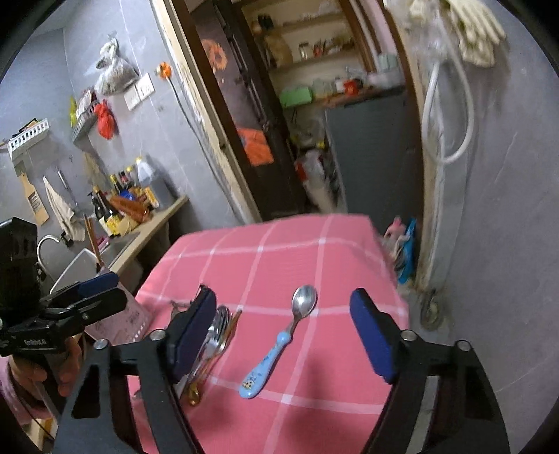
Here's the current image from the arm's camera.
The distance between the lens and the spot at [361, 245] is 0.289 meters.
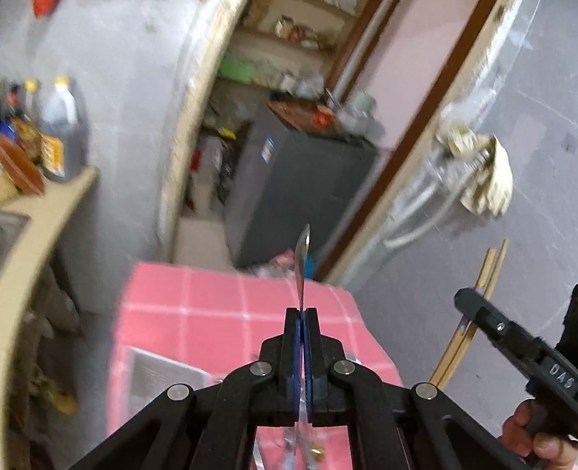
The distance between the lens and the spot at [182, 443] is 0.048 meters.
